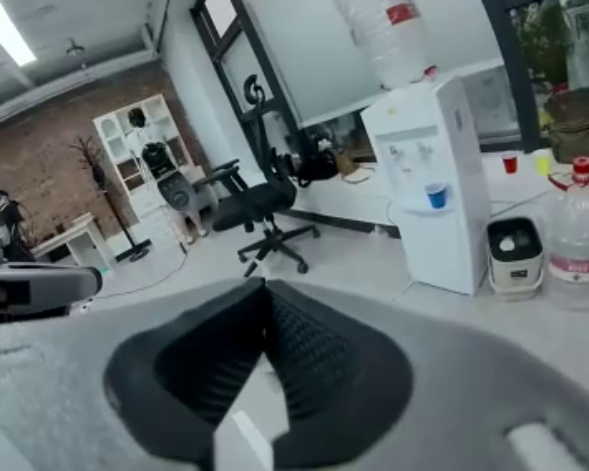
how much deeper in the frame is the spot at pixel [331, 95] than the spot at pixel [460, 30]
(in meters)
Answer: 0.82 metres
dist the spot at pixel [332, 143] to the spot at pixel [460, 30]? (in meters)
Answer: 1.29 metres
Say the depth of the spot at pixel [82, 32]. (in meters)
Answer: 1.55 metres
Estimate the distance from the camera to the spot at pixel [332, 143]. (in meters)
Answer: 1.98 metres
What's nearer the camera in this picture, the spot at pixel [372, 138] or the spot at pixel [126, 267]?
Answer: The spot at pixel [372, 138]
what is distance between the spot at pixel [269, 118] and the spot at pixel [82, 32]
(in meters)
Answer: 2.42 metres
